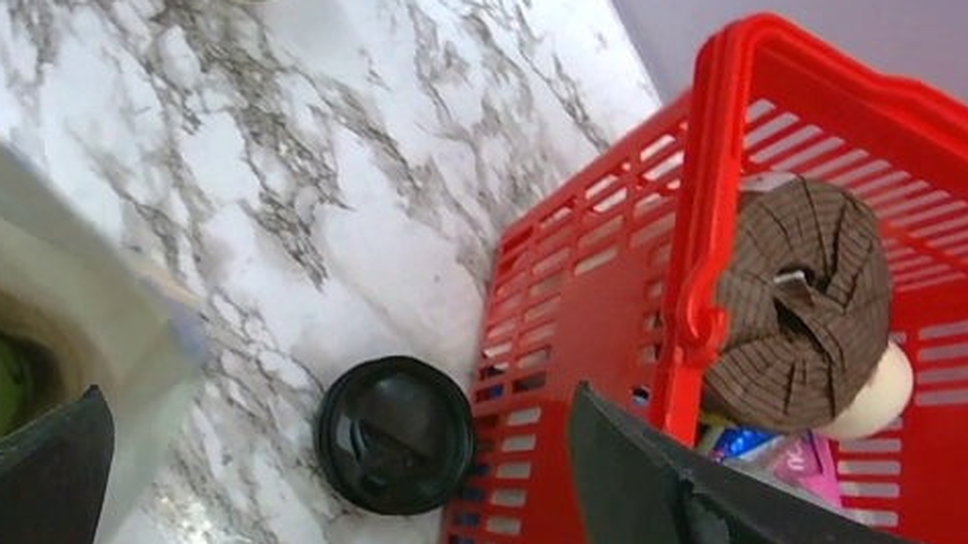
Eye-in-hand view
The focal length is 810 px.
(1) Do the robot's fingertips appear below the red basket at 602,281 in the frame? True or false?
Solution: True.
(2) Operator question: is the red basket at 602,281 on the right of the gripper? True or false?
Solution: true
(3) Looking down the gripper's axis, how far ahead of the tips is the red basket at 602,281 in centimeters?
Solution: Approximately 18.3 centimeters.
